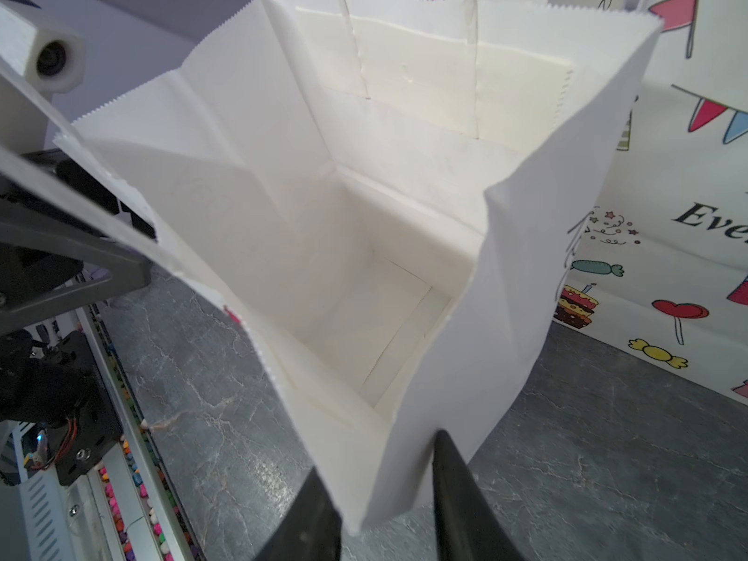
Please report the distance between the lens and the paper bag at pixel (361, 166).
=> ~23.7 centimeters
Across and up/down, how far is the paper bag at pixel (361, 166) from where the TCP is pointing?
=> left: 2.1 centimeters and up: 4.9 centimeters
